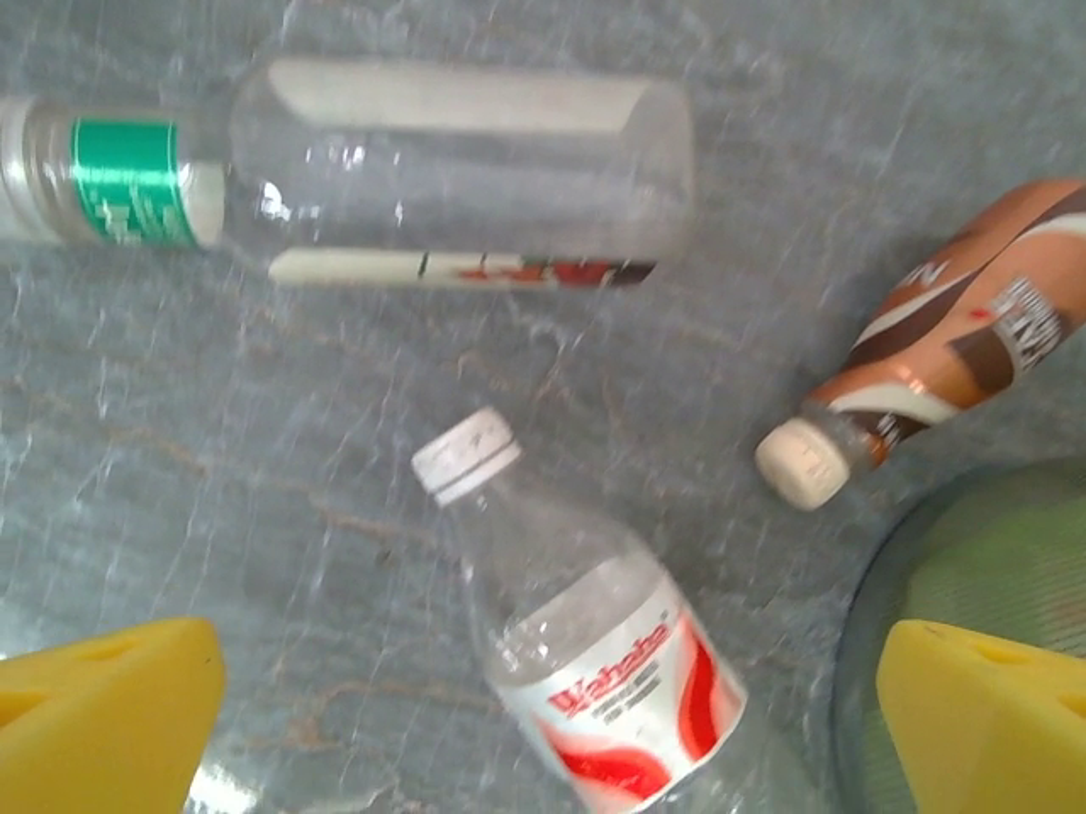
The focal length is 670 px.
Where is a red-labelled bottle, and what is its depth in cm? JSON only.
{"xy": [603, 670], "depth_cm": 18.4}
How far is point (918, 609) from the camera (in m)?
0.249
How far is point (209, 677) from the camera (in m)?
0.091
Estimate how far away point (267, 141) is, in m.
0.179
